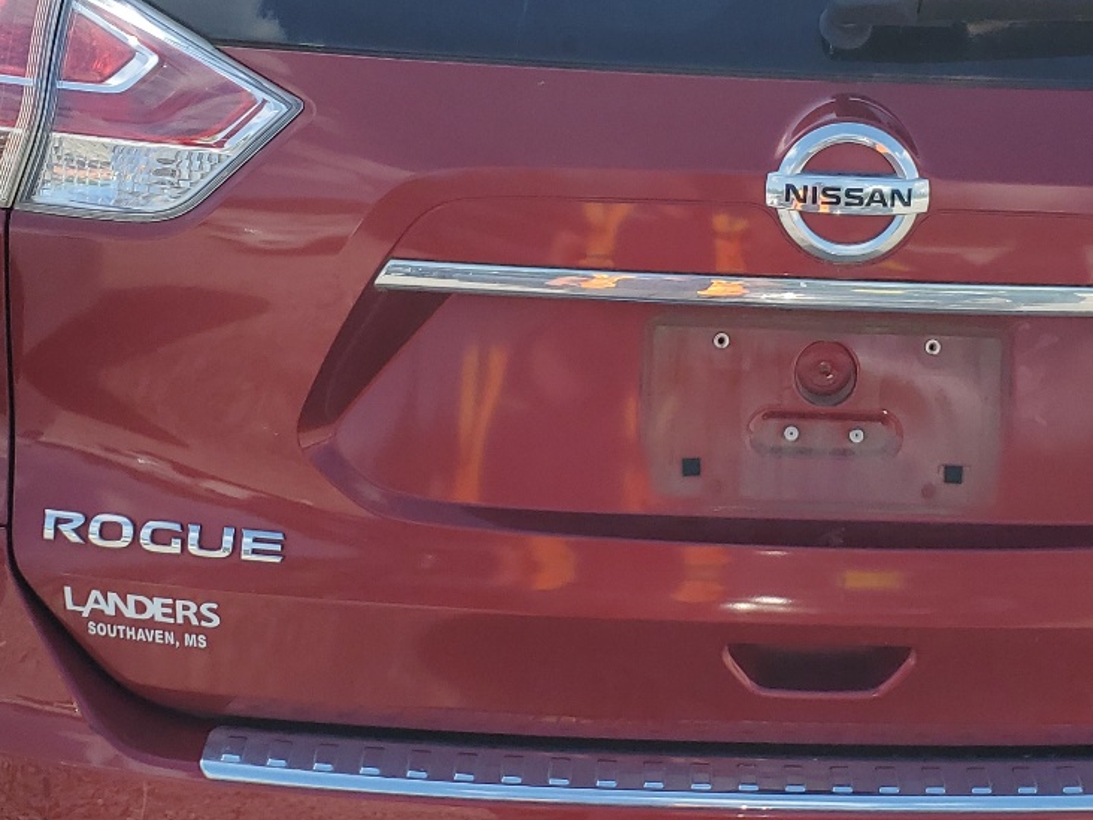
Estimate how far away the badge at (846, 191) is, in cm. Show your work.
Opposite edges: (765, 191), (929, 191)
Actual size: about 13.1 cm
Size in pixels = 929 - 765 = 164 px
Focal length: about 1790 px
Distance = focal length * actual size / size in pixels = 1790 * 13.1 / 164 = 143.0 cm
